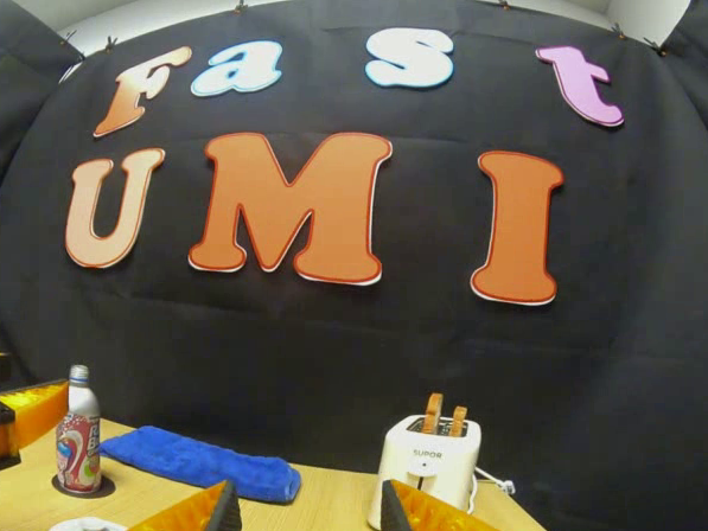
[request] So how far is the blue towel at pixel 197,465 from the dark round coaster at pixel 103,490 (centimeters)? Answer in JSON.
[reply] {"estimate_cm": 19.3}
[request] So how far is pixel 431,82 from pixel 423,283 (centimeters)? Answer in JSON.
[reply] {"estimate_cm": 49.8}
[request] So how far is the white toaster at pixel 427,458 from pixel 165,398 (centimeters)? Answer in JSON.
[reply] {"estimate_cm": 58.0}
[request] So how far is pixel 42,114 from pixel 357,498 (centimeters)? Answer in JSON.
[reply] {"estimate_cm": 175.3}
[request] So how far is pixel 361,334 from pixel 554,504 (centimeters)? Answer in JSON.
[reply] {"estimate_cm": 54.9}
[request] Find which of the blue towel at pixel 197,465 and the dark round coaster at pixel 103,490 lies farther from the camera. Answer in JSON.
[reply] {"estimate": "blue towel"}
[request] Compute the depth of the white toaster at pixel 427,458 in camera coordinates. (in centimeters) Answer in JSON.
[reply] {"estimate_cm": 38.9}
